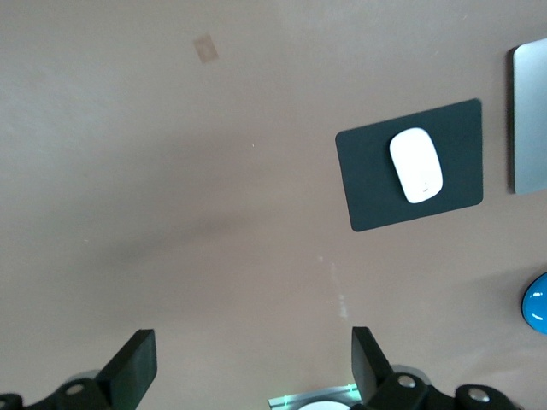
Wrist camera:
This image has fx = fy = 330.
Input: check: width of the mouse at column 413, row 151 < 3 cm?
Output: No.
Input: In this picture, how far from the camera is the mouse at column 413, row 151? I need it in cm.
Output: 46.0 cm.
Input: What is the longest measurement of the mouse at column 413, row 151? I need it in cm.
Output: 10.7 cm.
